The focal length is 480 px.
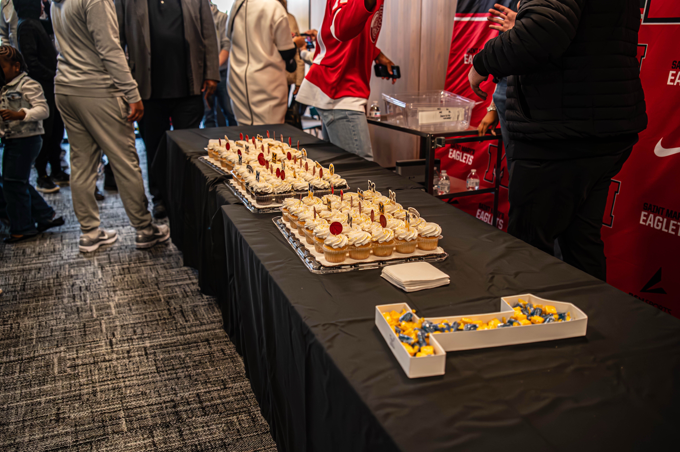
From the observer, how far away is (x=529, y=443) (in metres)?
0.69

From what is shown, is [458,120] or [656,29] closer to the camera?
[656,29]

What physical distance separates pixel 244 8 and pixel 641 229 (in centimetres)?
279

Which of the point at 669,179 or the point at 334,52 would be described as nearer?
the point at 669,179

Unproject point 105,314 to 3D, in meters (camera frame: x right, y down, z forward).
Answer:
(-1.21, 0.45, 2.47)

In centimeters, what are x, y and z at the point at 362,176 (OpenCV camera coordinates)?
(10, -23, 218)

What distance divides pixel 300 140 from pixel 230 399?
5.35 feet

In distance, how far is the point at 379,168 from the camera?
2.31 m

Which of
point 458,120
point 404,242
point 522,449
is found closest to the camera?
point 522,449

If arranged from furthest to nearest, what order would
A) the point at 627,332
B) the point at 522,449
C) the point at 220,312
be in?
the point at 220,312 > the point at 627,332 > the point at 522,449

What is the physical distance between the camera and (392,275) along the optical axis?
116cm

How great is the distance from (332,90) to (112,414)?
1963mm

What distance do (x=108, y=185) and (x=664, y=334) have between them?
4698mm

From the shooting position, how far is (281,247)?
141 centimetres

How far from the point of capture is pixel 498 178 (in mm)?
3068

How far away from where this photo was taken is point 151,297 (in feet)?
8.66

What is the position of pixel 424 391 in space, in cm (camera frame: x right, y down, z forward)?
(14, 27, 79)

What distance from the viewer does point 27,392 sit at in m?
1.88

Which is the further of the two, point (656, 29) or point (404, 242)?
point (656, 29)

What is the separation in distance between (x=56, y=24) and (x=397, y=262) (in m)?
2.64

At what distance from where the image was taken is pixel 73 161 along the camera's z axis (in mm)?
3033

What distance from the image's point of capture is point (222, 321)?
7.23ft

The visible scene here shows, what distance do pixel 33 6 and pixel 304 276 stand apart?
4192 millimetres
